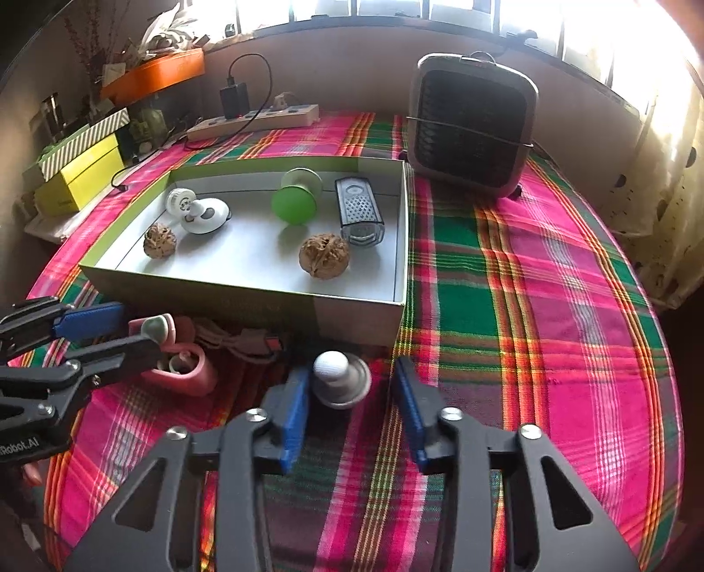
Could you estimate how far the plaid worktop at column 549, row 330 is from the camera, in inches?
Approximately 5.3 inches.

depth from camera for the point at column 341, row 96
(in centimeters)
Close to 44.1 centimeters.

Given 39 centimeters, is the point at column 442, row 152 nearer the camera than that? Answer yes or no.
Yes

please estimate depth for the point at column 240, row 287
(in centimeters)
Estimated at 11.1 centimeters.

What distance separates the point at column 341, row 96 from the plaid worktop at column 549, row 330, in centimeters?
About 54.3 centimeters apart.

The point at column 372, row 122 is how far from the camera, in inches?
Roughly 15.2 inches from the viewpoint.

